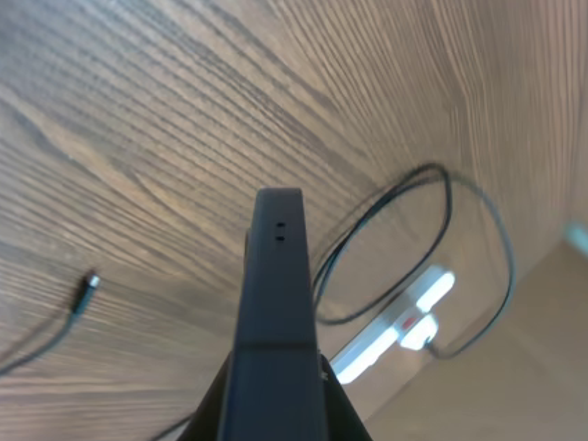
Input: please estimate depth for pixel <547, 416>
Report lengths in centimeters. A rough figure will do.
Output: 82 cm
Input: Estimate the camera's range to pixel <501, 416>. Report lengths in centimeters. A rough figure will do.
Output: 85 cm
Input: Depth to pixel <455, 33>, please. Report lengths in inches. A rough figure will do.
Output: 13 in
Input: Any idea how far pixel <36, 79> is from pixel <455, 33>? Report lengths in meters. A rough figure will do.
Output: 0.29 m
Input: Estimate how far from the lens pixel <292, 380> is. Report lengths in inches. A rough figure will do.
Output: 3 in
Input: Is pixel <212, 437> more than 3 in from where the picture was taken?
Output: No
